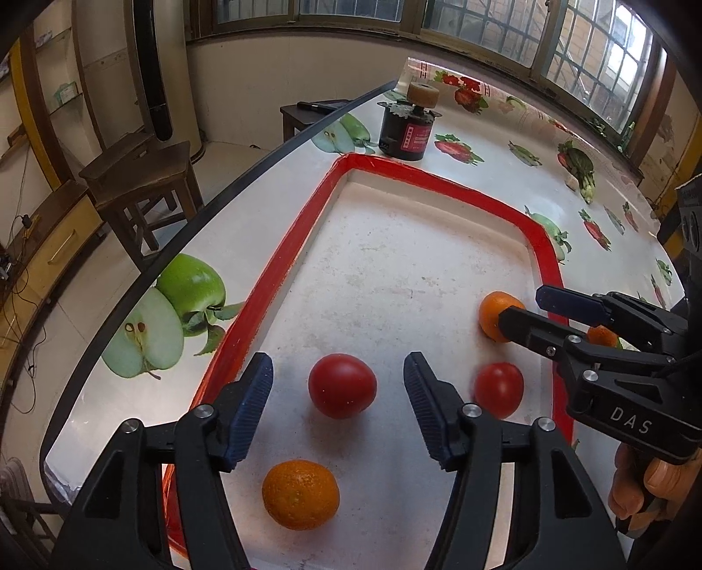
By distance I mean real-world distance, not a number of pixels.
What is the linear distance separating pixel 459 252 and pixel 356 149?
164 millimetres

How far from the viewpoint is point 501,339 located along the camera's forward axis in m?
0.148

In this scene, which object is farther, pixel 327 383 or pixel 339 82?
pixel 339 82

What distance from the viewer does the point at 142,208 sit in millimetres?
1160

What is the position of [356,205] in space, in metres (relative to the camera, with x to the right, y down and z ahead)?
(0.016, -0.068, 0.219)

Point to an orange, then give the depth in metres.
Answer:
(301, 493), 0.084 metres

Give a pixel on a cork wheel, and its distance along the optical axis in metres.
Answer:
[423,95], 0.216 metres

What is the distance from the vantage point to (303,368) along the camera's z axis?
14.3 centimetres

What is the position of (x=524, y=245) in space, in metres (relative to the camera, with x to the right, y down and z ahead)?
(0.183, -0.041, 0.217)

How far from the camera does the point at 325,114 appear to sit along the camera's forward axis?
972 millimetres

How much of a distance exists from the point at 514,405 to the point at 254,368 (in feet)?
0.455

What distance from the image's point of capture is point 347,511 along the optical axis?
10.1cm

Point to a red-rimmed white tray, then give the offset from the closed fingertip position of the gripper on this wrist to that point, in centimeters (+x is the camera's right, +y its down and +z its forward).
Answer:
[281, 272], offset (-3.3, -4.4, 2.5)

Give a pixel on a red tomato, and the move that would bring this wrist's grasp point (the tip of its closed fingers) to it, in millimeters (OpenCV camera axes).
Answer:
(342, 385), offset (3, 8, -16)

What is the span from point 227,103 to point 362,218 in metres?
1.790

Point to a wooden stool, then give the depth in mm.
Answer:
(140,175), 709 mm

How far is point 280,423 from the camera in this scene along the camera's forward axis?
0.125 m

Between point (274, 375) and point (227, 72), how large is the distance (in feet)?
6.006

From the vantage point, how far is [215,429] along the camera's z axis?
7.0 cm

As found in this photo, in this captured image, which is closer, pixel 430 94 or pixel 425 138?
pixel 430 94

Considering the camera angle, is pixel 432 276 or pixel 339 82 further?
pixel 339 82

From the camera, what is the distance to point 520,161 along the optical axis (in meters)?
0.344
